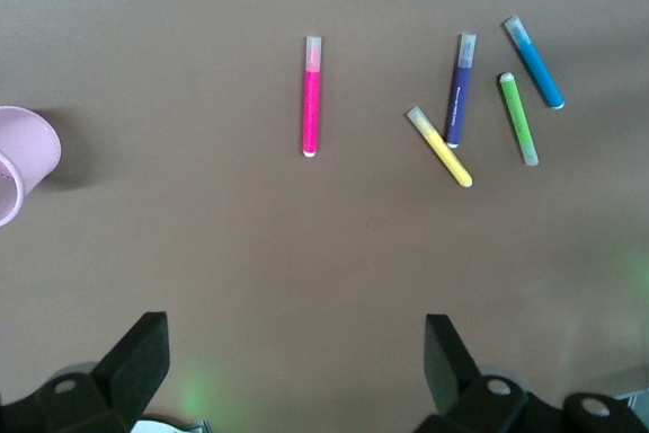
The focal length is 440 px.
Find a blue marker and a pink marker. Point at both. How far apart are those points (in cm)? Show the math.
Blue marker: pixel (517, 33), depth ≈ 48.4 cm
Pink marker: pixel (312, 91), depth ≈ 47.2 cm
Gap across the image ≈ 23.9 cm
Depth gap = 48.4 - 47.2 = 1.2 cm
Distance = √(gap across the image² + depth gap²) = √(23.9² + 1.2²) = 23.9 cm
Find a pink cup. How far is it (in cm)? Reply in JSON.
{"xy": [9, 146], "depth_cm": 38.2}
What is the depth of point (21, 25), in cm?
40.8
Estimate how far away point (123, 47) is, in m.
0.43
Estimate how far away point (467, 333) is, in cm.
68.7
